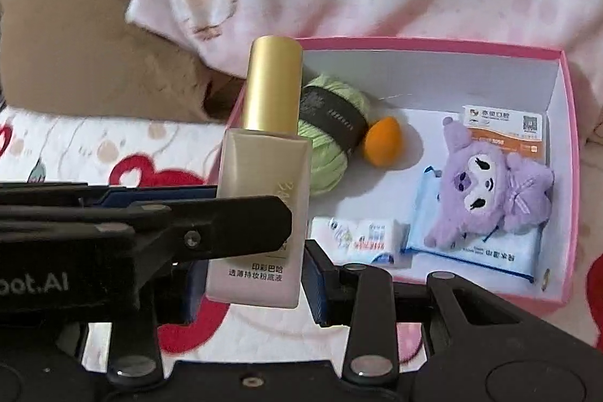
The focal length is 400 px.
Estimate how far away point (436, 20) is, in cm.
32.0
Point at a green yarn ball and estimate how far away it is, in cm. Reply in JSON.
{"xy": [330, 161], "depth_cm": 35.5}
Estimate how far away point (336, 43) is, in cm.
35.5
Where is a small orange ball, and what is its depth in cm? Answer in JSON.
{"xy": [384, 139], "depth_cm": 36.1}
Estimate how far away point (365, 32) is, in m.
0.35
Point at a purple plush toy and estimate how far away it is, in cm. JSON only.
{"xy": [485, 186], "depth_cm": 27.9}
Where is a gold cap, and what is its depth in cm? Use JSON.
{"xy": [273, 88], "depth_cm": 15.1}
